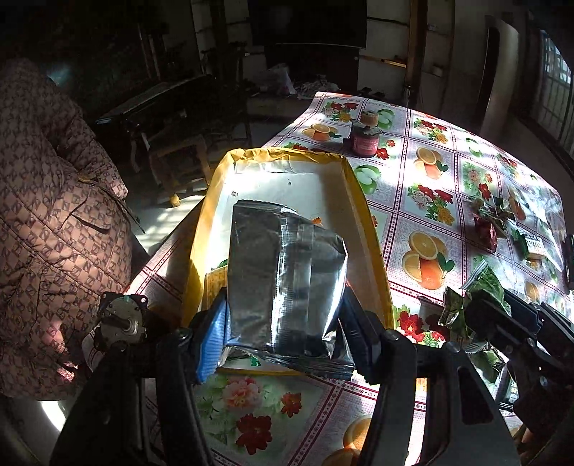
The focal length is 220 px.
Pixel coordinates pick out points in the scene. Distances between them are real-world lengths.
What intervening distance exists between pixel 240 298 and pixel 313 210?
0.22 meters

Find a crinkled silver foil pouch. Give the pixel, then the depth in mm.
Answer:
(287,275), 103 mm

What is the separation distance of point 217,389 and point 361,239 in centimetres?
23.0

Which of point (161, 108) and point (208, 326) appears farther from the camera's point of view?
point (161, 108)

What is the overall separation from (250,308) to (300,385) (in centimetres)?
12.7

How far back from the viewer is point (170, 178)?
1.41m

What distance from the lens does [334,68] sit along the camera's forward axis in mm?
1793

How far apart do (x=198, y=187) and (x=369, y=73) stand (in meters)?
2.01

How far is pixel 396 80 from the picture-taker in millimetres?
1583

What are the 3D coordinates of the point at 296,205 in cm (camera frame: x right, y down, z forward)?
(1.7, -4.3, 30.4)

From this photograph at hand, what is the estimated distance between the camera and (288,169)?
0.34 m

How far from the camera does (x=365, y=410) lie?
0.475 ft

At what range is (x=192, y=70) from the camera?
2153 mm

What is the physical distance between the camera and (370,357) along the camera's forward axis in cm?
6.8

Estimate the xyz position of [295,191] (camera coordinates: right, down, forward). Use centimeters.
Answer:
(1.6, -6.6, 32.2)

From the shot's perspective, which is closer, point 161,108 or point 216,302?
point 216,302

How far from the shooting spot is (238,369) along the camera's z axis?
15.8cm

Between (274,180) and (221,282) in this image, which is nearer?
(221,282)
